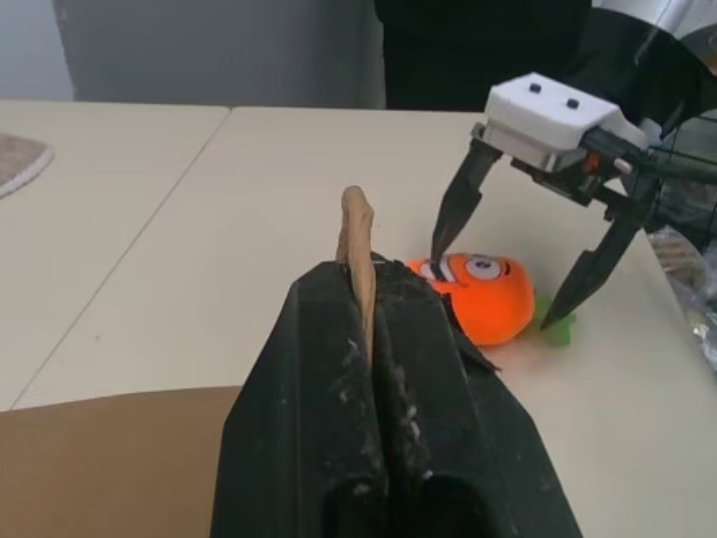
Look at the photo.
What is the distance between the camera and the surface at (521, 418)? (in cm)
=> 6.7 cm or so.
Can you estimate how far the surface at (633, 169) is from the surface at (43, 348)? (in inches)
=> ~13.1 in
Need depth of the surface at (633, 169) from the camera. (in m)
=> About 0.294 m from the camera.
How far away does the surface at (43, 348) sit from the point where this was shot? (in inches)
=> About 14.6 in.
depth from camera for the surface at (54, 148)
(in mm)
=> I'd say 599 mm.
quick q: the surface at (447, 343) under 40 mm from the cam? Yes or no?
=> No.
